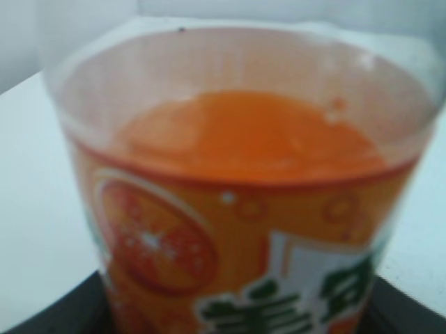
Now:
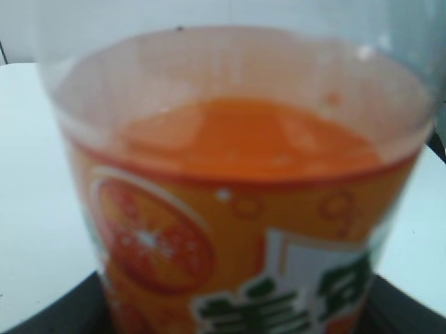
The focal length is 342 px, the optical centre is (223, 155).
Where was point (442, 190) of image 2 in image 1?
out of view
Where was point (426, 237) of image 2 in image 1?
out of view
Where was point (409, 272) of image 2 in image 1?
out of view
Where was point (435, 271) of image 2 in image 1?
out of view
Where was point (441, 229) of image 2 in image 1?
out of view
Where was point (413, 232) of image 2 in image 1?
out of view
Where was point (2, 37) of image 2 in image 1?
out of view
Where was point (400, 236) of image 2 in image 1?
out of view
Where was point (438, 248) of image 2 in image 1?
out of view
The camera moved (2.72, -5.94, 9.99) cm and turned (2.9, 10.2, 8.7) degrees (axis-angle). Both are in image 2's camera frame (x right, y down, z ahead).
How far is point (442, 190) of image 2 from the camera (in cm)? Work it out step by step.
Same point in image 1: out of view, so can't triangulate
Depth by eye ~ 26.2 cm
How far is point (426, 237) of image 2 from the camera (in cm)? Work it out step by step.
Same point in image 1: out of view, so can't triangulate
Depth by eye ~ 22.3 cm
